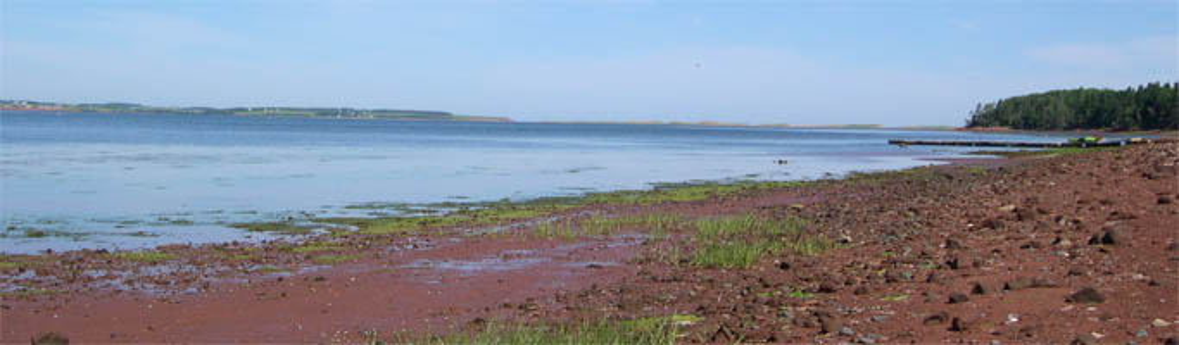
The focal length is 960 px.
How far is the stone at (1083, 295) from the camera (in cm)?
932.8
